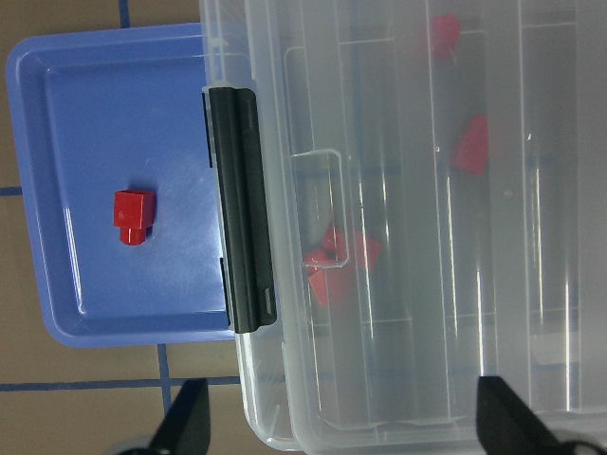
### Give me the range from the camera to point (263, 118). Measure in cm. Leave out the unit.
29.9

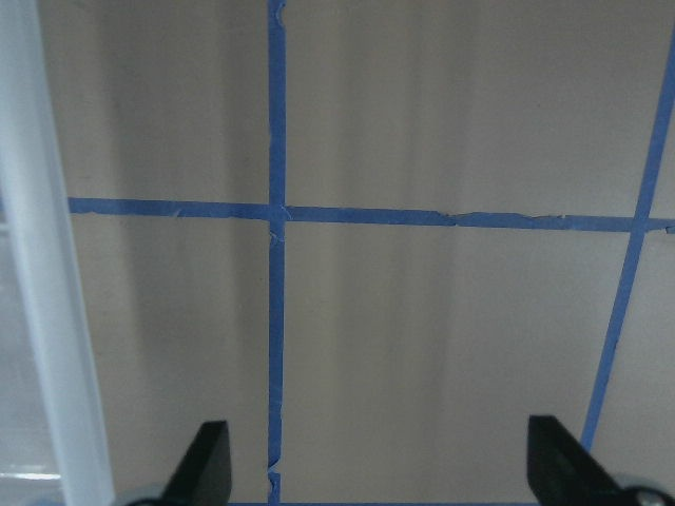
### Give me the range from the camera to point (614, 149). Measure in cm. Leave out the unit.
30.6

